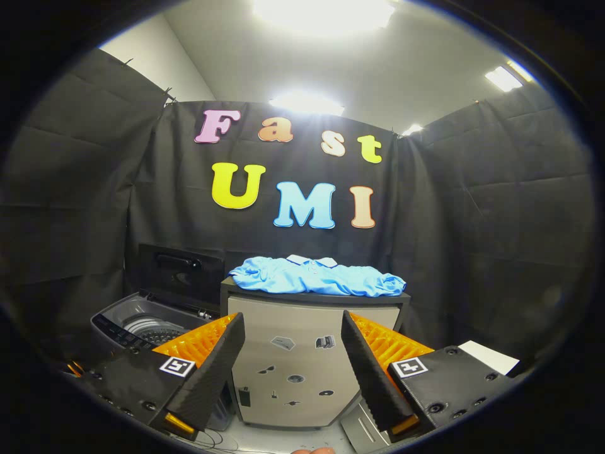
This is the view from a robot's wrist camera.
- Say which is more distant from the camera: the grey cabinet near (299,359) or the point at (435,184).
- The point at (435,184).
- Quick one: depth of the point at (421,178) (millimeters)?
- ~1129 mm.
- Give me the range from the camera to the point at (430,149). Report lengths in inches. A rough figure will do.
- ~42 in.
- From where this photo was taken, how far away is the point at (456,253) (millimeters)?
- ~853 mm.
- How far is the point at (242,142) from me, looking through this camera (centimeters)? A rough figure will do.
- ~116 cm.
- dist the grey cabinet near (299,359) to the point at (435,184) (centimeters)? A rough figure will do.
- ~122 cm.
